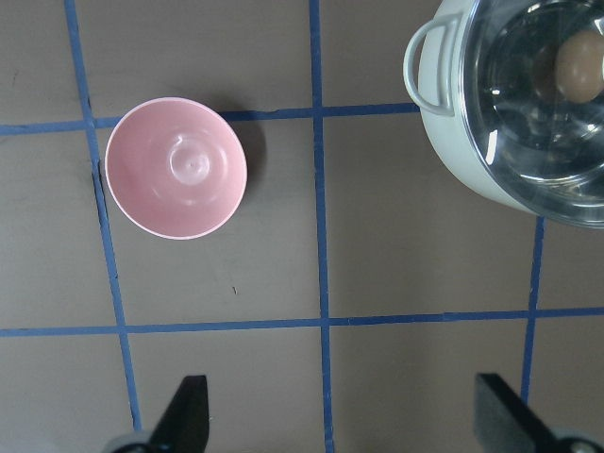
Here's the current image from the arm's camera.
The sideways and vertical offset from the gripper's axis to the lid is 7.5 in right and 6.3 in up.
Straight-line range from the fingertips to the egg located at (579, 60): 14.0 in.
The photo places the lid at a depth of 15.4 in.
